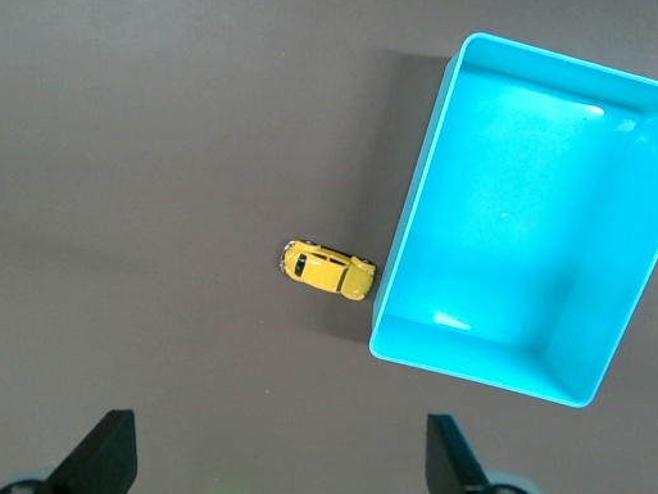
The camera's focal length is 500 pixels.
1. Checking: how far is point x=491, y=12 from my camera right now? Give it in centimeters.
~51.3 cm
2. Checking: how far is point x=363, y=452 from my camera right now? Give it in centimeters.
~65.3 cm
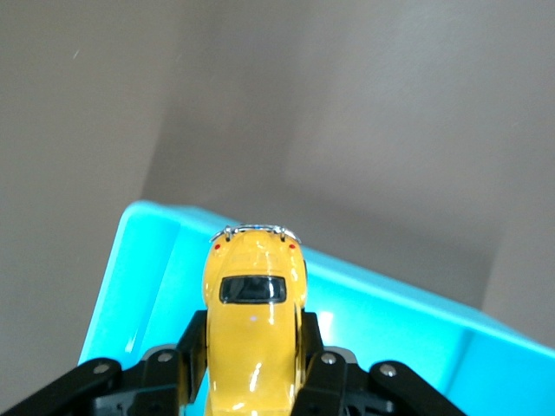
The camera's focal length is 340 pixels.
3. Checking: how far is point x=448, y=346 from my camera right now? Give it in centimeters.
~31.8 cm
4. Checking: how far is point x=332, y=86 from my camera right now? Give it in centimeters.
~29.9 cm
